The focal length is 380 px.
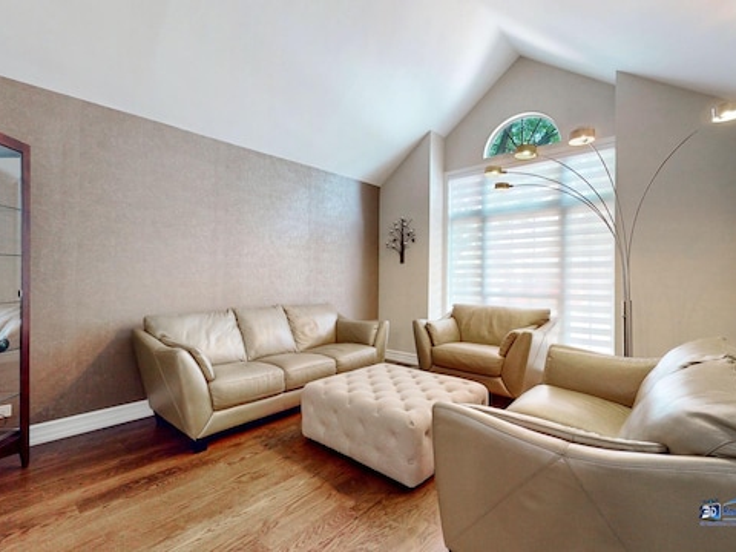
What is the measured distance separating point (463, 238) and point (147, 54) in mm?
3736

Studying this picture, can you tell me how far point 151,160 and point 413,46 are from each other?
2498mm

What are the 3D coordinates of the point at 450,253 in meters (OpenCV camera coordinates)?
(1.02, -0.29, 4.94)

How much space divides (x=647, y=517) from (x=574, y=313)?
11.2 ft

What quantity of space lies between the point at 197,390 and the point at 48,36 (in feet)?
7.69

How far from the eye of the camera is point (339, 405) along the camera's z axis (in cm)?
225

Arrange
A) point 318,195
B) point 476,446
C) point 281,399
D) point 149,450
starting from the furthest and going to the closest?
1. point 318,195
2. point 281,399
3. point 149,450
4. point 476,446

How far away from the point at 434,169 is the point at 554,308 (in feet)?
6.93

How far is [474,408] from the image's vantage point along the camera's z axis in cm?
138

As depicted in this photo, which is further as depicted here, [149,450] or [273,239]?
[273,239]

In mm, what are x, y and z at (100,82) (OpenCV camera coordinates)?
(-1889, -1364, 2494)

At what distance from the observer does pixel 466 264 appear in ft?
15.8

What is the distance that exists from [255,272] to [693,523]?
3.41 metres

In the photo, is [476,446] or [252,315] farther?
[252,315]

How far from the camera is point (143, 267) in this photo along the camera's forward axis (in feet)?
9.47

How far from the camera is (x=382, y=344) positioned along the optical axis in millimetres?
3828

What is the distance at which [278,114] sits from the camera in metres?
3.43

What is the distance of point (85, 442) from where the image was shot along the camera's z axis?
2393 mm

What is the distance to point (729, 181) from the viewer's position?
10.4 ft

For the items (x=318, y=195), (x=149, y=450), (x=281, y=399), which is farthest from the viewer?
(x=318, y=195)

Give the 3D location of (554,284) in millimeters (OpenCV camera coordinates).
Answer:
(1961, 90, 4209)

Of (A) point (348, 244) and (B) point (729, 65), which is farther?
(A) point (348, 244)

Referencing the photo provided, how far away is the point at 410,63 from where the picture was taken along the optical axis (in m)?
3.62
